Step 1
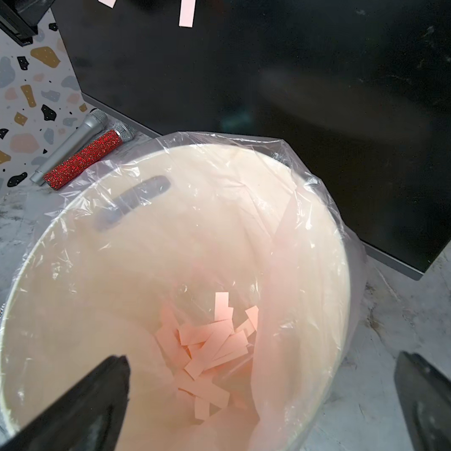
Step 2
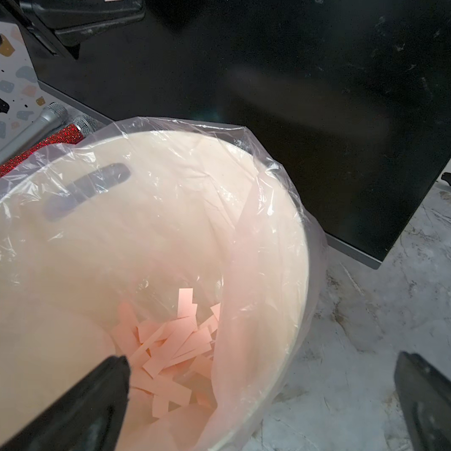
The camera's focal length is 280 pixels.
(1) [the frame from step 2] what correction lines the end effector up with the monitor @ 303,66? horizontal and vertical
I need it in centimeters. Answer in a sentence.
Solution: Correction is 3.1 cm right and 8.0 cm up.
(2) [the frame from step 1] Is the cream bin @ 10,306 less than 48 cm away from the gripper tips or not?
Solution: yep
